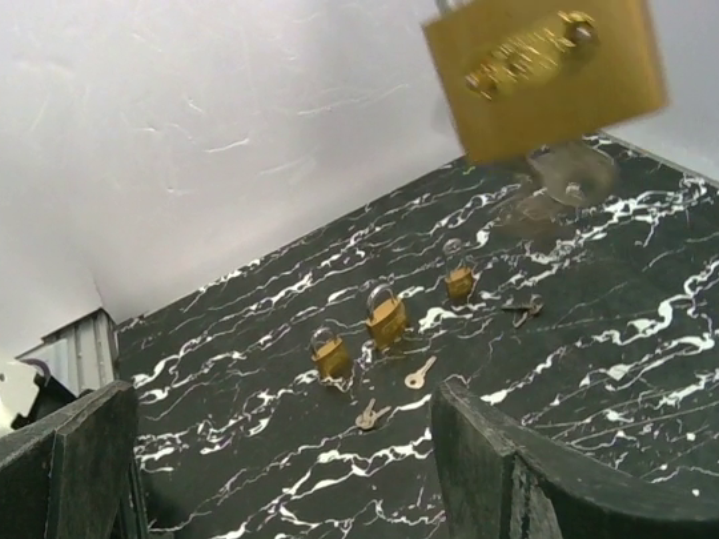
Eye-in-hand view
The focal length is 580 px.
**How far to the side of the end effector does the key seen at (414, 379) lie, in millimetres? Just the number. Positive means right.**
114

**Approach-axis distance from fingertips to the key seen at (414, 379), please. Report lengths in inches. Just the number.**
9.6

